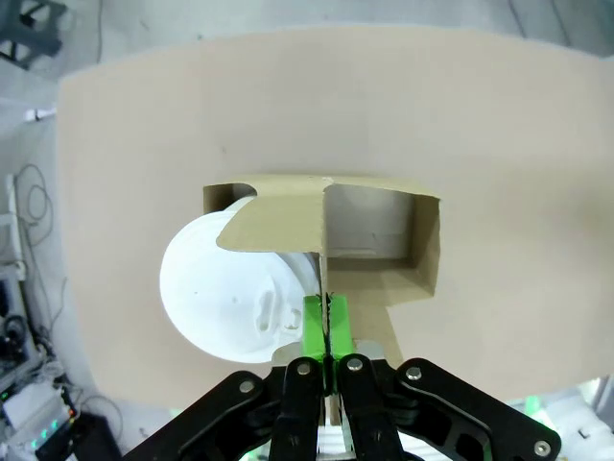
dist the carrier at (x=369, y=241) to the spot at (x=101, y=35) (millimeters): 1714
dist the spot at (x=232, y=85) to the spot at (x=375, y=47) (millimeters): 204
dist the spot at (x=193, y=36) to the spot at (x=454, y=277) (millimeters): 1418
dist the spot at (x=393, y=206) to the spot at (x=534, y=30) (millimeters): 1463
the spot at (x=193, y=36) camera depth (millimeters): 1281
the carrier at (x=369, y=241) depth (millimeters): 464
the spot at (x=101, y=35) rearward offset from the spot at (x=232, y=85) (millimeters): 862
